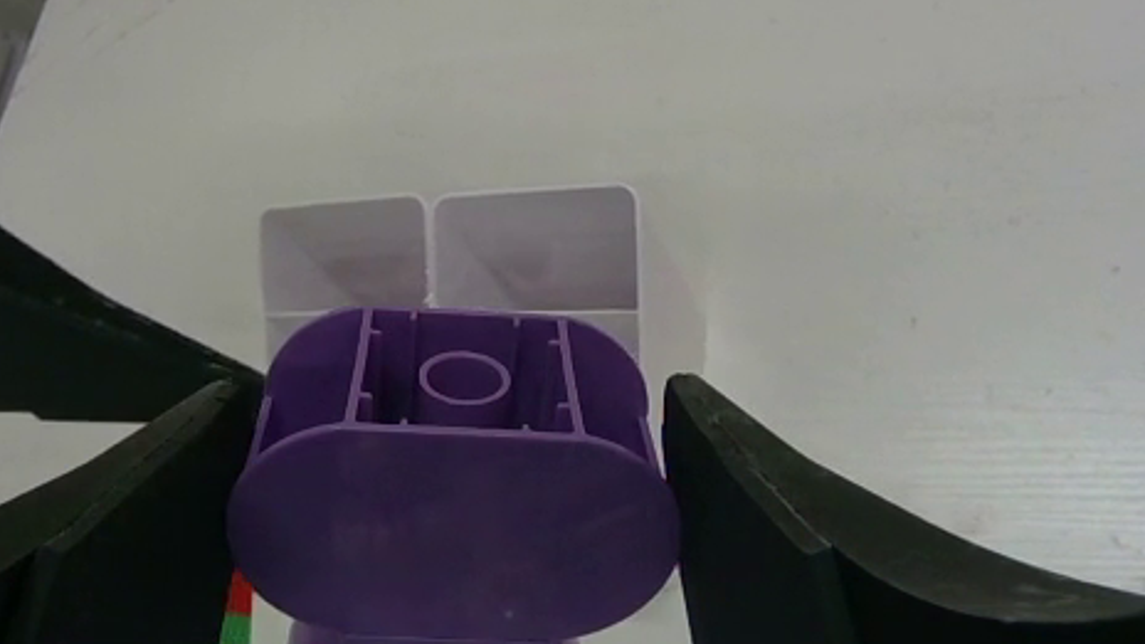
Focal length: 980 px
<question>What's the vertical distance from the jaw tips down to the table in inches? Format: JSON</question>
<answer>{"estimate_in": 13.4}</answer>
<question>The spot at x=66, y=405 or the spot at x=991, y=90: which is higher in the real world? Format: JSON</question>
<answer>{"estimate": "spot at x=66, y=405"}</answer>
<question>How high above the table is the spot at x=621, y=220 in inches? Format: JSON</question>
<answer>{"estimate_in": 4.2}</answer>
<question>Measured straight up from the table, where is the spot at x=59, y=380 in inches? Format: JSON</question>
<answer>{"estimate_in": 12.9}</answer>
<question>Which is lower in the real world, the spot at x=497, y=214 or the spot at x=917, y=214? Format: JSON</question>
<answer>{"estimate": "spot at x=917, y=214"}</answer>
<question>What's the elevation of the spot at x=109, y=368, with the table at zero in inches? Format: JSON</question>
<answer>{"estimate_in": 12.9}</answer>
